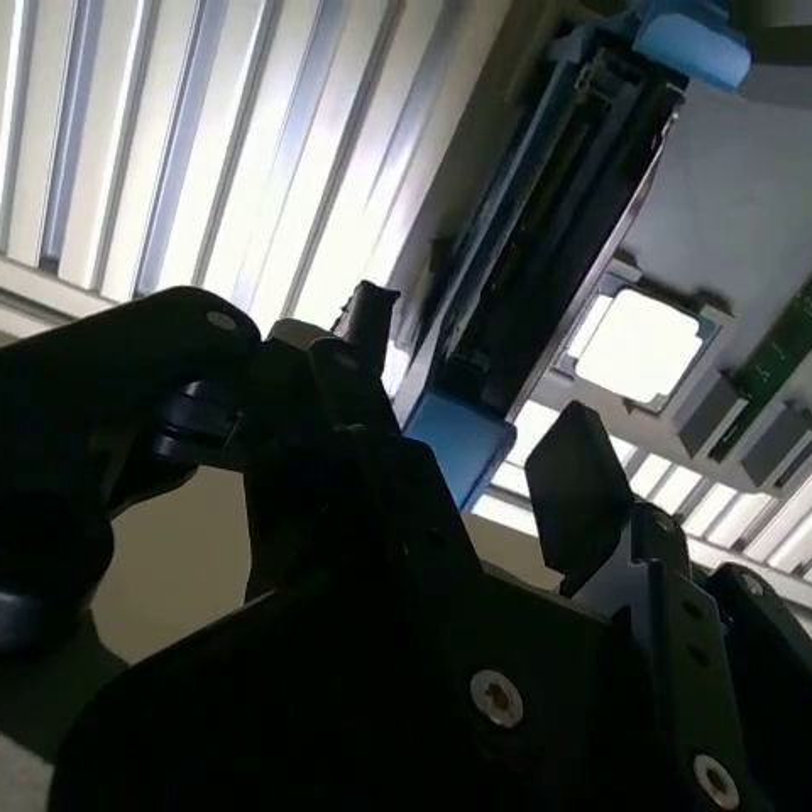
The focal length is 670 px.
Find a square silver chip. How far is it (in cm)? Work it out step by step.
Location: (640, 344)
Edge pixels: (618, 394), (663, 304)
Size in pixels = sqrt((663 - 618)^2 + (394 - 304)^2) = 101 px
True size: about 4.2 cm
Distance from the camera = focal length * true size / size in pixels = 670 * 4.2 / 101 = 27.9 cm
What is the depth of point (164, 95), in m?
0.253
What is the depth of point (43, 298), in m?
0.299
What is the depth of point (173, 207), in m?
0.275
